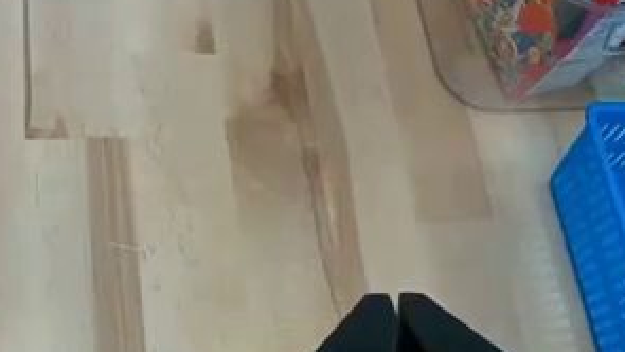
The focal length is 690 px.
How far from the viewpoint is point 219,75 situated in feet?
1.132

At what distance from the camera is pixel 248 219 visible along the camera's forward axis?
31.8 cm

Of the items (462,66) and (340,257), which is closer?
(340,257)

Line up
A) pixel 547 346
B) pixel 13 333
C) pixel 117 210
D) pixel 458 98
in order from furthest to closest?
pixel 458 98 → pixel 547 346 → pixel 117 210 → pixel 13 333

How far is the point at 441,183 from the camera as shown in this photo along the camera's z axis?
35.2 centimetres

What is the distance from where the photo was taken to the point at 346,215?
1.087ft

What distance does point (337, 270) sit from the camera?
318mm

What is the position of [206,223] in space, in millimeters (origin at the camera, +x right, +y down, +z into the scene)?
(-47, 22, 312)

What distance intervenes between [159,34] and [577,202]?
223 millimetres

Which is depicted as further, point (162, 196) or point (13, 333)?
point (162, 196)

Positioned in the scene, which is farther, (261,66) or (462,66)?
(462,66)

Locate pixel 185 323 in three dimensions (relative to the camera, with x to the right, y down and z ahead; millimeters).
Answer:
(-53, 62, 292)

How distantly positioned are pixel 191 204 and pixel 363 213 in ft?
0.267

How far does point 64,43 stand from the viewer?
1.086ft

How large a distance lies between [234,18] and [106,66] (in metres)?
0.070

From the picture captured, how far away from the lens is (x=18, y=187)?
298 millimetres

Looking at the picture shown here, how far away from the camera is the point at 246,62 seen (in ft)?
1.154

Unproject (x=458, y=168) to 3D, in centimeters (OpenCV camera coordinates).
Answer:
(7.6, -0.4, 35.9)

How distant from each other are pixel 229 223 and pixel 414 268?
0.090 meters

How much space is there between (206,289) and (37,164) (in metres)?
0.091

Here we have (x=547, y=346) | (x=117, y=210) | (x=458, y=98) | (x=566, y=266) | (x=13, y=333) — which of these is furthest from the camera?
(x=458, y=98)

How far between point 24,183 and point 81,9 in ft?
0.306

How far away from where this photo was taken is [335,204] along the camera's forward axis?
33.2 cm
